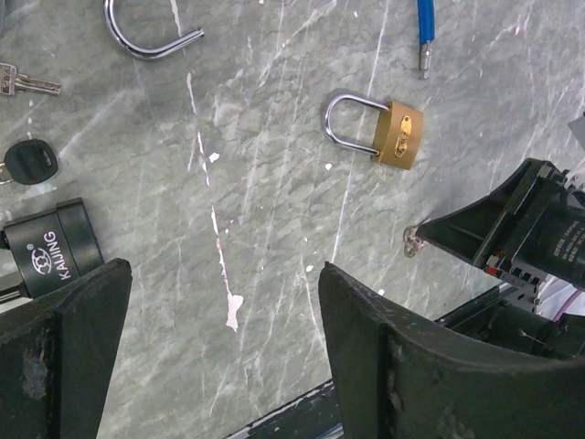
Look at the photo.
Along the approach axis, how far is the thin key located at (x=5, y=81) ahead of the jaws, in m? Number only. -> 0.127
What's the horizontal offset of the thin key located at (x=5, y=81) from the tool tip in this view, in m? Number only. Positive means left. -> 0.133
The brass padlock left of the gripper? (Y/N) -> N
